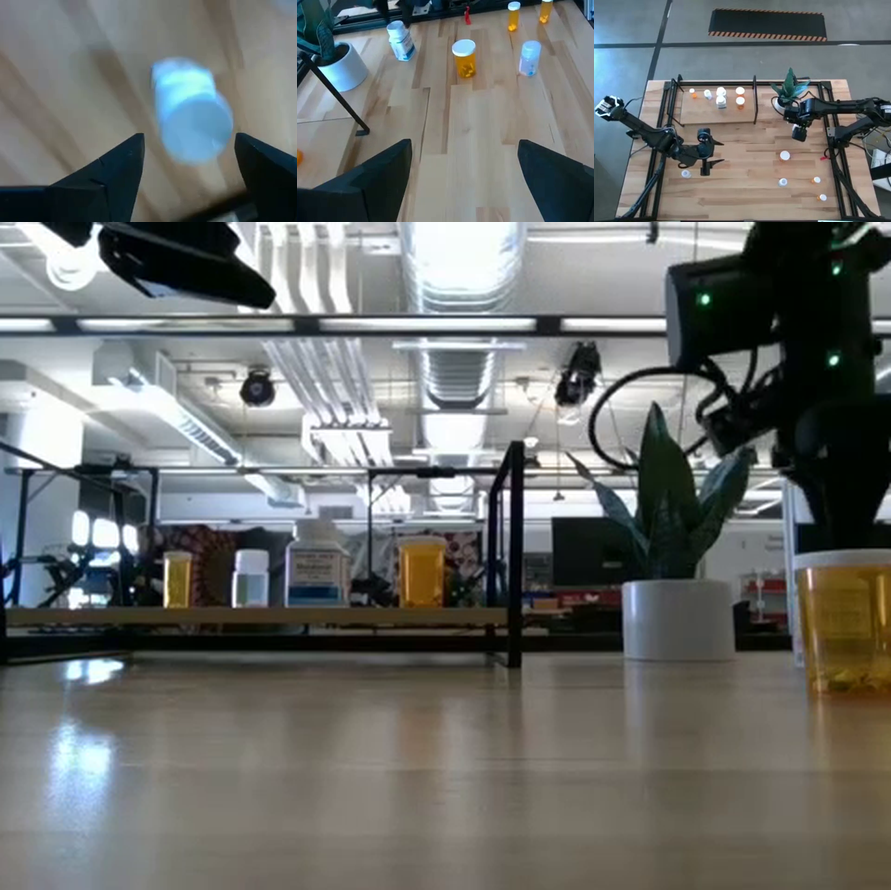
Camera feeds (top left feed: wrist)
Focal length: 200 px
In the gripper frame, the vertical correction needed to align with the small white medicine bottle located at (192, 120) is 2.0 cm up.
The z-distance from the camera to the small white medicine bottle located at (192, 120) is 9.1 cm.
